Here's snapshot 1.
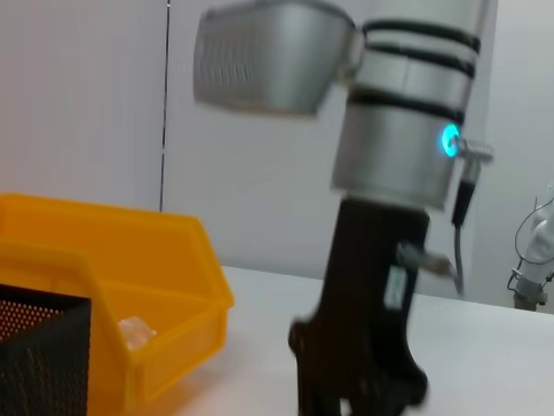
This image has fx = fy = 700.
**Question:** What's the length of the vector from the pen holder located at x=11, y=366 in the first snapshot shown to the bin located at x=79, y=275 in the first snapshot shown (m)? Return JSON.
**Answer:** {"estimate_m": 0.11}

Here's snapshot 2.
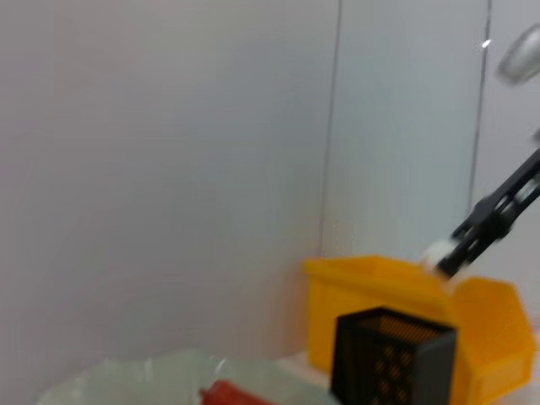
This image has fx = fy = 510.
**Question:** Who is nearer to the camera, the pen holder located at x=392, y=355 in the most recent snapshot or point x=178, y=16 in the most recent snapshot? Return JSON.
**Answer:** {"estimate": "pen holder located at x=392, y=355 in the most recent snapshot"}

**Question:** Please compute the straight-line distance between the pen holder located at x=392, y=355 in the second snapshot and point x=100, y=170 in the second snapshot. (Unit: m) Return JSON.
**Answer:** {"estimate_m": 0.28}

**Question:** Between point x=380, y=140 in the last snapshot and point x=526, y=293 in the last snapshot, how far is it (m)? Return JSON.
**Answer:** {"estimate_m": 0.38}

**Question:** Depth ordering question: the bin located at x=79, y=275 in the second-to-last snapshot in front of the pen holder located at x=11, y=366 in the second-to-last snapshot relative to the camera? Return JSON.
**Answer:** {"estimate": false}

